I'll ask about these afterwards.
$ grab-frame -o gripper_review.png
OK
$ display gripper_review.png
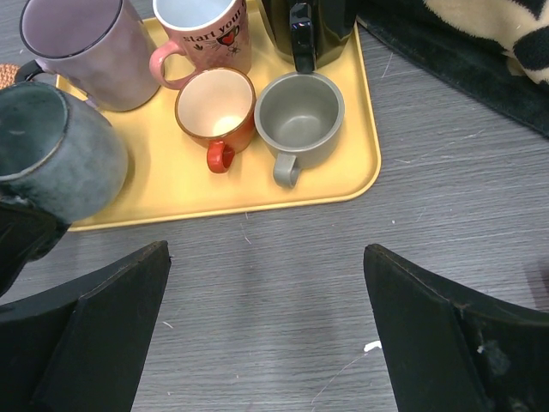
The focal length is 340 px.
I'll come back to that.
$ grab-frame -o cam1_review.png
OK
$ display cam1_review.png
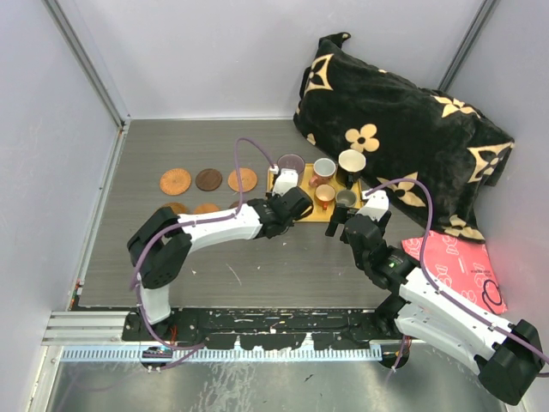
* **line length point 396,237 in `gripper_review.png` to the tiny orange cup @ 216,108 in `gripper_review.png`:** 186 millimeters.
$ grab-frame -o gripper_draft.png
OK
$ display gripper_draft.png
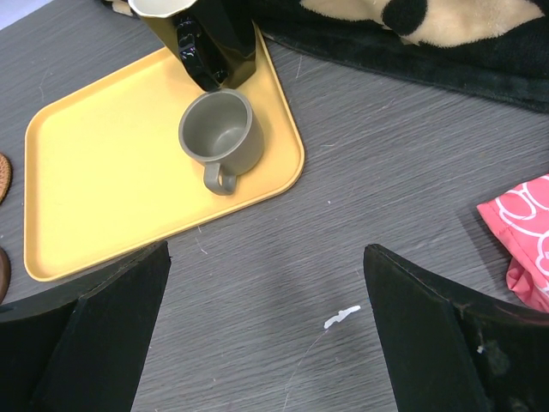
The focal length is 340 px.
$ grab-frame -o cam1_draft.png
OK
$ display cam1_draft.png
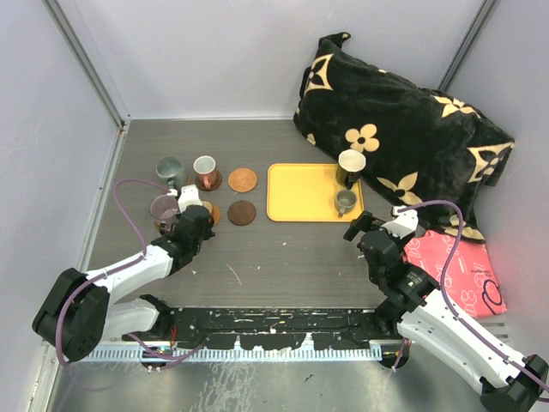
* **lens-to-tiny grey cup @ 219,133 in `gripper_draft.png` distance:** 319 millimeters.
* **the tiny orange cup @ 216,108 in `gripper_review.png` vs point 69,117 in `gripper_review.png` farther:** The tiny orange cup @ 216,108 in `gripper_review.png`.
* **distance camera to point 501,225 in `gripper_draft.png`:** 212 millimeters.
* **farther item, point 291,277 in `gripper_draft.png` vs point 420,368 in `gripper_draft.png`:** Point 291,277 in `gripper_draft.png`.
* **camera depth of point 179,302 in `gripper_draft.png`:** 295 millimeters.
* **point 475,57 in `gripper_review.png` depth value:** 276 millimeters.
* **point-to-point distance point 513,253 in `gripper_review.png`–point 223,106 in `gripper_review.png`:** 258 millimeters.
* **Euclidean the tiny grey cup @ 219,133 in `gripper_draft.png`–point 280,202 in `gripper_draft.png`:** 90 millimeters.
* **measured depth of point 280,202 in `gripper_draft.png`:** 296 millimeters.
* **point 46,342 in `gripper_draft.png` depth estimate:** 70 millimeters.
